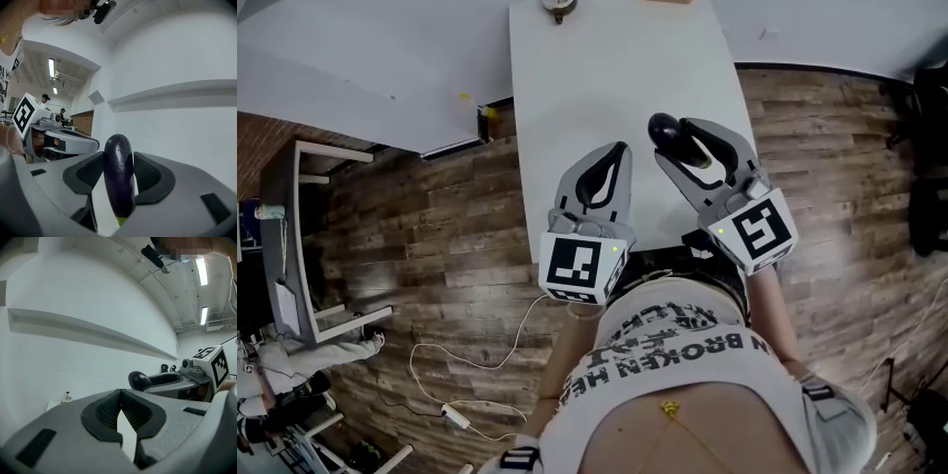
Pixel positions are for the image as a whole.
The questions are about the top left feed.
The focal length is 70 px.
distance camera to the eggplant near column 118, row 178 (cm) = 8.5
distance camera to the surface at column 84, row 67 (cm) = 238.4
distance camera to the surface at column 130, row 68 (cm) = 81.1
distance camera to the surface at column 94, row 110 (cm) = 138.7
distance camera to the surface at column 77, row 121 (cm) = 365.1
